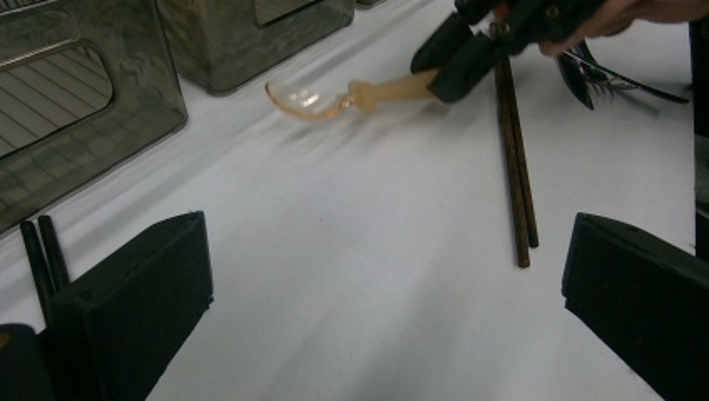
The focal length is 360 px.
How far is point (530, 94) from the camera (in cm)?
26.8
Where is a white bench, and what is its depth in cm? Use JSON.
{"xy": [351, 276], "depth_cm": 15.8}
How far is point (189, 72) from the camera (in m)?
0.219
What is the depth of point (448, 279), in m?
0.163
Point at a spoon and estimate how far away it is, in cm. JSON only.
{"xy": [351, 94], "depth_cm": 21.0}
